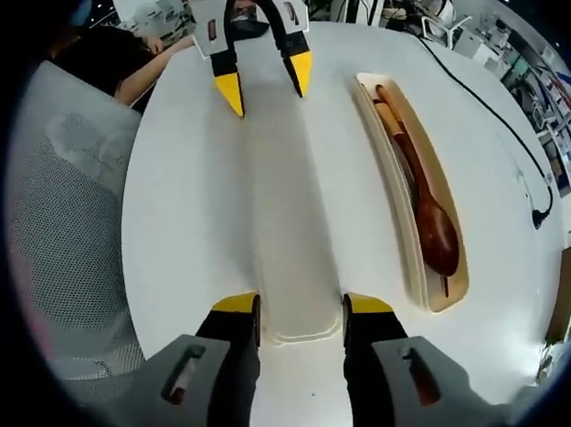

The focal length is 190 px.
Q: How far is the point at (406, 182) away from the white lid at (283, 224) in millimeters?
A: 117
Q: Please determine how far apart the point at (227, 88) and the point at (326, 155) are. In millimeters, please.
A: 109
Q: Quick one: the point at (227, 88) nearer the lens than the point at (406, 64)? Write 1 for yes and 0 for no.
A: 1
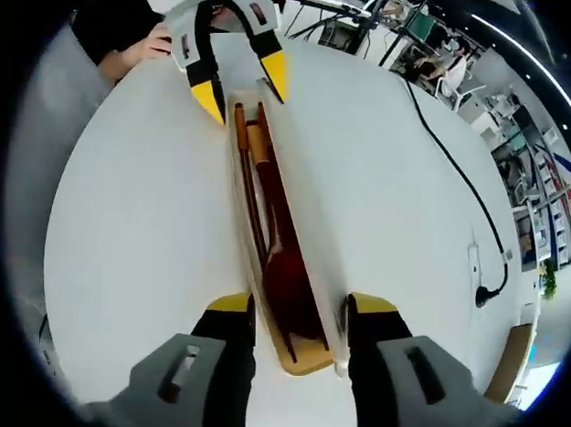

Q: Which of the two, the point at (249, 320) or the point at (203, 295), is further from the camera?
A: point at (203, 295)
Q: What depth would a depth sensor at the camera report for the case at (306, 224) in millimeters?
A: 114
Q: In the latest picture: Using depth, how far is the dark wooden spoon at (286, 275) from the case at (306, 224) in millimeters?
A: 34
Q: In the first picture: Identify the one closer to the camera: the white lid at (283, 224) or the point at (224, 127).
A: white lid at (283, 224)
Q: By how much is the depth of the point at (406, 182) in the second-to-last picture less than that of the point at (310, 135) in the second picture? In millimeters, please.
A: 40
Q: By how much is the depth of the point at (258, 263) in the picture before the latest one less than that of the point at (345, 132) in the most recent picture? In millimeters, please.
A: 62
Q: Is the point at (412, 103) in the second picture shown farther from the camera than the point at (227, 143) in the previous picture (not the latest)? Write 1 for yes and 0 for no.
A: 1
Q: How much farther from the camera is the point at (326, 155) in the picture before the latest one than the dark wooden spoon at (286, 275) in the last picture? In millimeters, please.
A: 44
